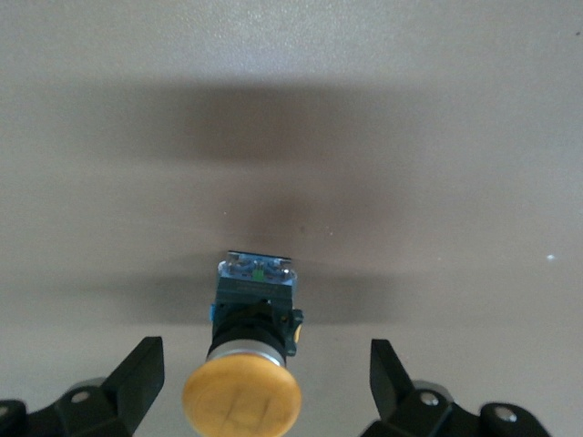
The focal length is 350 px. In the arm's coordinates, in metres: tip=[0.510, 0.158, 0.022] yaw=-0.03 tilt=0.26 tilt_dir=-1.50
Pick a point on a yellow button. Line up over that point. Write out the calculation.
Yellow button: pixel (240, 395)
Spot straight below the gripper: (271, 312)
Gap right in the picture ~ -0.007 m
Gap up in the picture ~ 0.027 m (measured in the arm's xy plane; from this camera angle, the point appears below the landing spot)
Picture right, in the arm's axes = (cos(yaw), sin(yaw)) = (cos(-0.03), sin(-0.03)) = (1.000, -0.030)
Picture up, in the arm's axes = (-sin(yaw), cos(yaw)) = (0.030, 1.000)
Move = gap right * picture right + gap up * picture up = -0.007 * (1.000, -0.030) + 0.027 * (0.030, 1.000) = (-0.006, 0.027) m
Goal = tip + move = (0.510, 0.158) + (-0.006, 0.027) = (0.504, 0.185) m
Distance to move = sqrt((-0.006)**2 + 0.027**2) = 0.028 m
Lined up before moving (within 0.02 m)? 0.028 >= 0.02, so no
